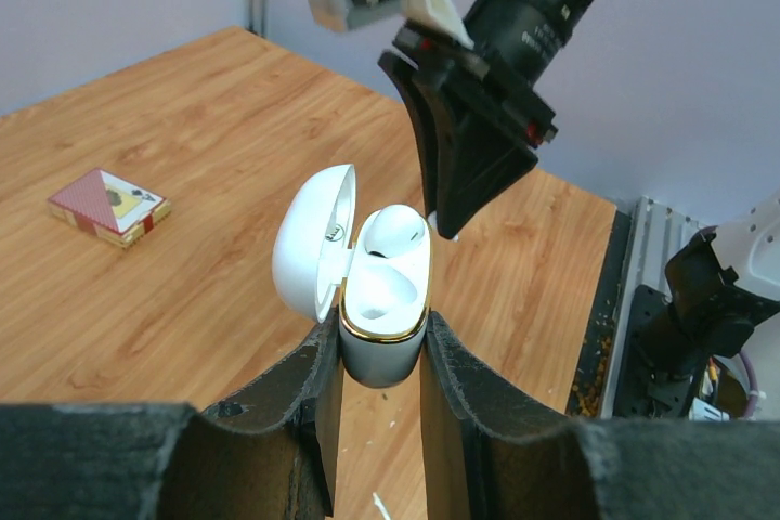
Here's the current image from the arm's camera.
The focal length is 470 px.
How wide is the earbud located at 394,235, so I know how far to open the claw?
1.4 centimeters

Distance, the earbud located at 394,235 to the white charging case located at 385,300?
2.2 centimeters

